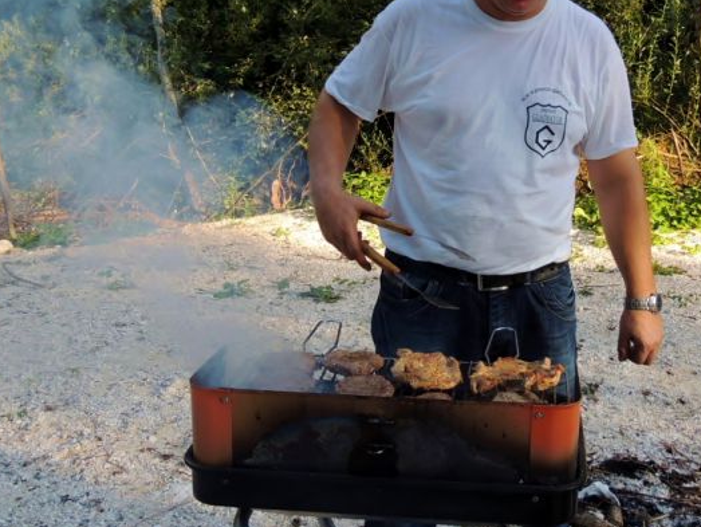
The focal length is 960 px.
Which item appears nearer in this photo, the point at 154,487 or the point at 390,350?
the point at 390,350

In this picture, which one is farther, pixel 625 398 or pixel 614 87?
pixel 625 398

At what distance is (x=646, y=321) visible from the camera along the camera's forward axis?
2344mm

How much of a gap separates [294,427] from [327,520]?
23 centimetres

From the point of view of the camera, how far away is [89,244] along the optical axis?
7.73 meters

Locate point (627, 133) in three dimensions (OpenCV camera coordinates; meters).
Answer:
(0.68, -0.32, 2.27)

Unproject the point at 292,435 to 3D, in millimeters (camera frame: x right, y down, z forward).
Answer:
(-106, 321, 1855)

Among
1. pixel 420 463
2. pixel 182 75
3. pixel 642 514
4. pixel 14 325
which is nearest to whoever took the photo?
pixel 420 463

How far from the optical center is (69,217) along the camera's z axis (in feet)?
28.2

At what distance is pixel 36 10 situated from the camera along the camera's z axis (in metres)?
11.1

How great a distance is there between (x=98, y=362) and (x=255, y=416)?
10.9ft

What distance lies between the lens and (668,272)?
6402 mm

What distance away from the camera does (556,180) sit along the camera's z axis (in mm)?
2222

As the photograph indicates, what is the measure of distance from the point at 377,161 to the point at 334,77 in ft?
26.3

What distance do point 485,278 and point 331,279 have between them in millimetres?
4299

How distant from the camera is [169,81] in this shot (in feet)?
37.0

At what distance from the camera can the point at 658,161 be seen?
8748 millimetres

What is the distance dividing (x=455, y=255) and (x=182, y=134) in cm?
916

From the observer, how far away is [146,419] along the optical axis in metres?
4.28

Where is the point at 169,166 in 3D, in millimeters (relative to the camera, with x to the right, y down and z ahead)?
(-1803, -977, 9778)

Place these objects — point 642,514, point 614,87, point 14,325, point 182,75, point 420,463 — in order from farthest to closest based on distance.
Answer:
point 182,75 → point 14,325 → point 642,514 → point 614,87 → point 420,463

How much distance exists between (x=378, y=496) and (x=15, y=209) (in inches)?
292

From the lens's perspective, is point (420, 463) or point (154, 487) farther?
point (154, 487)
